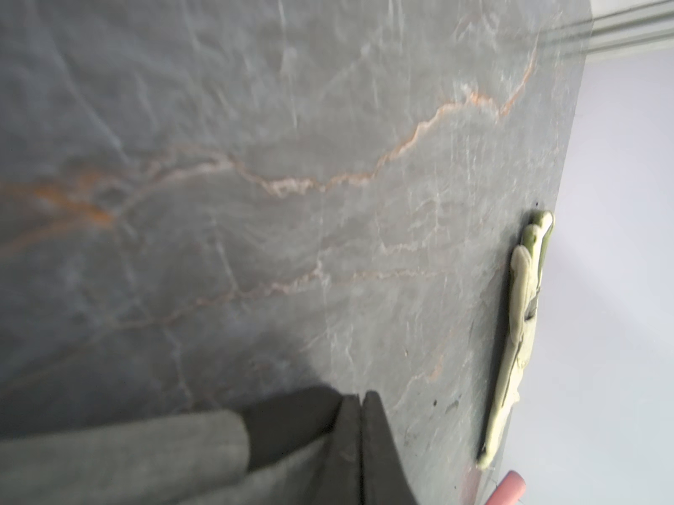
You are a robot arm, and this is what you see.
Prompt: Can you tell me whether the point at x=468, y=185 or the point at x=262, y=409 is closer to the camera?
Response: the point at x=262, y=409

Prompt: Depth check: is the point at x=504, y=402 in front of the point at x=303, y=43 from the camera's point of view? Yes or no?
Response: no

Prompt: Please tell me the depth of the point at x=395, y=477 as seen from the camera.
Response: 6.2 centimetres

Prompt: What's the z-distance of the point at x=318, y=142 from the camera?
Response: 7.5 centimetres

